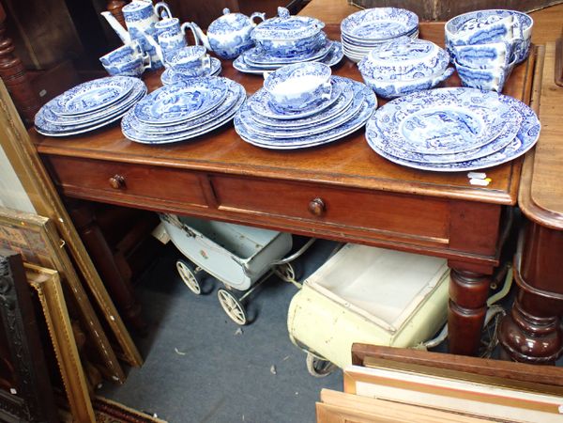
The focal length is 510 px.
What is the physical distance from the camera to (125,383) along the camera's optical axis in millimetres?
1456

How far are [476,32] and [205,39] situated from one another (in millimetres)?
688

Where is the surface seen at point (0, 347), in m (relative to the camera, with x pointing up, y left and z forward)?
(-0.34, 0.70, 1.26)

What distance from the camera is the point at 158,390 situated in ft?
4.64

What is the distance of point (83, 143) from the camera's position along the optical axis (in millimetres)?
1086

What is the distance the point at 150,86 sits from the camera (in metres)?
1.26

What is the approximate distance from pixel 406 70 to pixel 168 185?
1.69ft

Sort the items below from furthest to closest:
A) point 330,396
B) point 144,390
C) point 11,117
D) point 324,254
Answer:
point 324,254 > point 144,390 > point 11,117 > point 330,396

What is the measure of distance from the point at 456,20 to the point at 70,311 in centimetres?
117

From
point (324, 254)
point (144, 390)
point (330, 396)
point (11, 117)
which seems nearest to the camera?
point (330, 396)

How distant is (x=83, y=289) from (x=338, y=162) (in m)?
0.80

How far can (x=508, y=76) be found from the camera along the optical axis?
0.97 m

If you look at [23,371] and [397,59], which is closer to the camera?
[397,59]

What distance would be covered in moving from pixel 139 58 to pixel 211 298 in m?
0.78

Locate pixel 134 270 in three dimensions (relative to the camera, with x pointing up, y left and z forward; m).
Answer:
(-0.20, 0.51, 1.77)

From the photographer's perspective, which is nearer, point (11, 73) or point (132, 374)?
point (11, 73)

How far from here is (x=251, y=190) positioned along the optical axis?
0.95m

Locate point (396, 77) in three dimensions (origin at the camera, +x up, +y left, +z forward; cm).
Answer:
(25, -21, 94)

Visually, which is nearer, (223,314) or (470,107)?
(470,107)

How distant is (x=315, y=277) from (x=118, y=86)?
2.13 feet

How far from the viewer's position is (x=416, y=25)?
1138mm

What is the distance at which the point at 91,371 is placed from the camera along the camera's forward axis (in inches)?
56.0

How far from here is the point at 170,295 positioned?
5.59 ft
